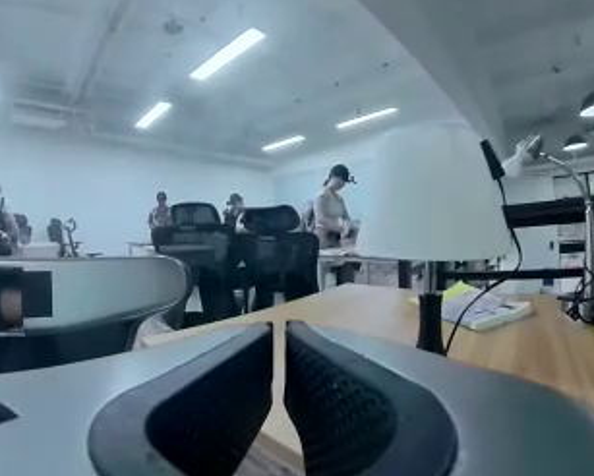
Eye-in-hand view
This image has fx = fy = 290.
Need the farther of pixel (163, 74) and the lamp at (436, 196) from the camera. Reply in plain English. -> For pixel (163, 74) versus the lamp at (436, 196), the deeper object is pixel (163, 74).
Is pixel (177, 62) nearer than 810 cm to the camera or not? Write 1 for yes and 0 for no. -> 1
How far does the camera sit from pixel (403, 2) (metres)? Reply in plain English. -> The z-distance from the camera to pixel (403, 2) is 1.231 m.
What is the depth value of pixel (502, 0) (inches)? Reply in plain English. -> In camera coordinates, pixel (502, 0) has a depth of 97.9 in.
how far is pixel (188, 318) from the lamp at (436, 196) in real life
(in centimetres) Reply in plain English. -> The vector from the lamp at (436, 196) to pixel (188, 318) has a length of 165.1 cm.
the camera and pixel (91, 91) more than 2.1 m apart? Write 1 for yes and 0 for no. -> 1
